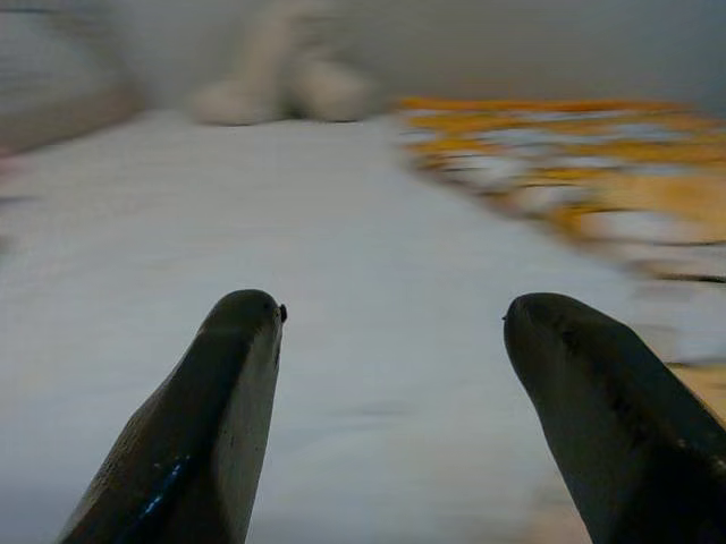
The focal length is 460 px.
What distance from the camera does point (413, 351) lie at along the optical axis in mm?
366

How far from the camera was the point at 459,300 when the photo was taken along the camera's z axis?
1.399 ft

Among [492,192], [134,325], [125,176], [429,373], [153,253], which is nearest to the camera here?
[429,373]

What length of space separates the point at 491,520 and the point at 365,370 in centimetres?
13.0

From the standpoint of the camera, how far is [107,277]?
0.479 metres

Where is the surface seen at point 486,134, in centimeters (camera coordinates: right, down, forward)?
(27.1, -29.7, 101.7)

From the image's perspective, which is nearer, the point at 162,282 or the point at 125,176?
the point at 162,282

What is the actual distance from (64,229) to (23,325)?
0.221 metres

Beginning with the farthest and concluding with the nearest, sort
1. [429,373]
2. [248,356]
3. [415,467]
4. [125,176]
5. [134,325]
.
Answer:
[125,176] → [134,325] → [429,373] → [415,467] → [248,356]

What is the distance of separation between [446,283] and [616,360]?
0.387m

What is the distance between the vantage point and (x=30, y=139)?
0.958m

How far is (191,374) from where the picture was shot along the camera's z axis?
0.067 metres

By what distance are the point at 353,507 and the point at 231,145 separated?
83.4cm

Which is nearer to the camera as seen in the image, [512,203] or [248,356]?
[248,356]

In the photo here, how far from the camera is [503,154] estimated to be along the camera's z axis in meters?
0.867

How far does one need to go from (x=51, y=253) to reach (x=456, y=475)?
1.638 ft

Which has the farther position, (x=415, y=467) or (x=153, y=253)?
(x=153, y=253)

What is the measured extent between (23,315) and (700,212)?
0.648 m

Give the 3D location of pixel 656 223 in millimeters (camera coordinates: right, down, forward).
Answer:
(298, -46, 467)

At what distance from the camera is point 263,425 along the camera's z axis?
8.6cm

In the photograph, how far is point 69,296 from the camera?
446 millimetres

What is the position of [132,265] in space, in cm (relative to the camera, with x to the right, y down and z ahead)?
(-25.3, -0.3, 50.2)

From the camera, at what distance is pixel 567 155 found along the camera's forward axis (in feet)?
2.774
